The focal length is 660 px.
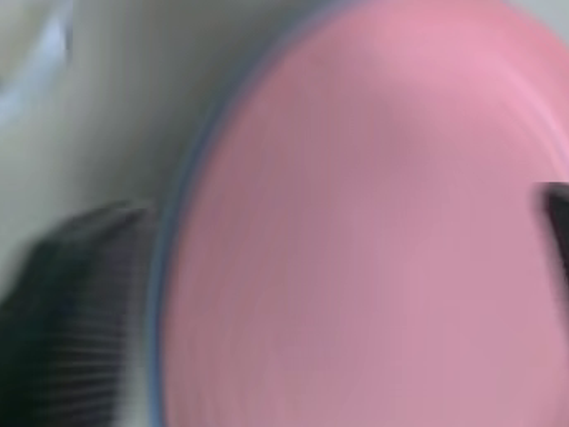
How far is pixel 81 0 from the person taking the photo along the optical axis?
15.4 centimetres

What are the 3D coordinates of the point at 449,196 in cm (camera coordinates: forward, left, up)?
(22.1, -5.6, 0.6)

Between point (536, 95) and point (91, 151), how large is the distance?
0.156 m

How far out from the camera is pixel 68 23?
151mm

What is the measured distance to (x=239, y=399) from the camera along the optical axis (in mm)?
165

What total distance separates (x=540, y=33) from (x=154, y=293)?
0.154 meters

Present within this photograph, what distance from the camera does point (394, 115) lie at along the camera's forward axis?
20.4cm

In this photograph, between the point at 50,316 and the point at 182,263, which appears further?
the point at 182,263

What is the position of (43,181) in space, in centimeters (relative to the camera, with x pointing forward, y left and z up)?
(15.0, 5.5, 0.8)

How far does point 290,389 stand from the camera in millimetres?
179

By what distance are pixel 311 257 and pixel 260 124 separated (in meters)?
0.041

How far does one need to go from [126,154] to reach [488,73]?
5.06 inches

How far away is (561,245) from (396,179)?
10.7 cm

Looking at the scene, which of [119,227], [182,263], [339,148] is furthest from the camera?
[339,148]

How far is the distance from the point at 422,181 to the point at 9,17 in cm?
13.2

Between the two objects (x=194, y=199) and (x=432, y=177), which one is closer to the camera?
(x=194, y=199)

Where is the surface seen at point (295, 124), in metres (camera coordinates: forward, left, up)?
(0.175, -0.003, 0.024)

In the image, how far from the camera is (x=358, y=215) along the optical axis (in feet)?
0.639

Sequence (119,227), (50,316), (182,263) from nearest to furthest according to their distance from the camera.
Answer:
(50,316) → (119,227) → (182,263)

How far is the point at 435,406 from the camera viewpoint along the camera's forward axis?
0.704 ft

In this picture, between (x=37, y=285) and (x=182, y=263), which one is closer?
(x=37, y=285)

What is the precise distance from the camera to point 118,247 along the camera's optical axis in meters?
0.088

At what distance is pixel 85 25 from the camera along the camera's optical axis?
6.07 inches
